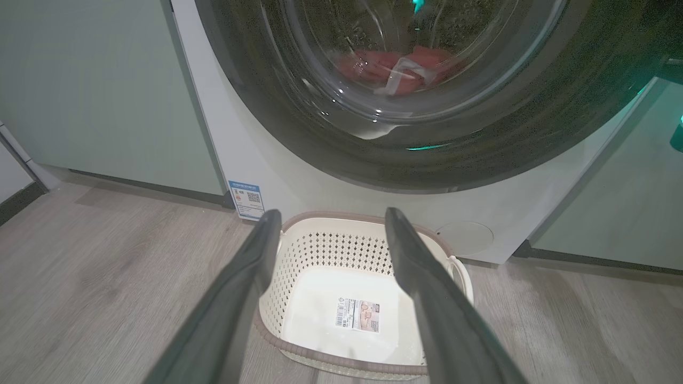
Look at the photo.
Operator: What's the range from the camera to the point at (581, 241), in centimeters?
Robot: approximately 51.6 cm
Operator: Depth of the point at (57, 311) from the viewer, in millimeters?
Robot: approximately 500 mm
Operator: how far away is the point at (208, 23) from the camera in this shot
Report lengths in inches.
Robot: approximately 12.5 in
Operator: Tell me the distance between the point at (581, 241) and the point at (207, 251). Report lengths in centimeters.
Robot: approximately 82.1 cm
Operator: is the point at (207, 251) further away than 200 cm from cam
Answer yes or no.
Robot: no
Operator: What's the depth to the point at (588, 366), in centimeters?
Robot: approximately 46.8 cm
